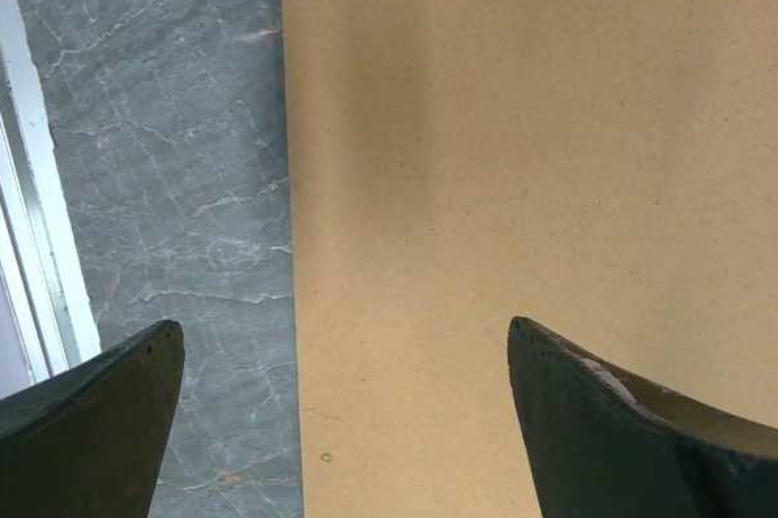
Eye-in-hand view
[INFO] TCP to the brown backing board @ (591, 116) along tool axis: 8 centimeters.
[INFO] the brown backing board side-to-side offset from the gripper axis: Right 8 centimeters.
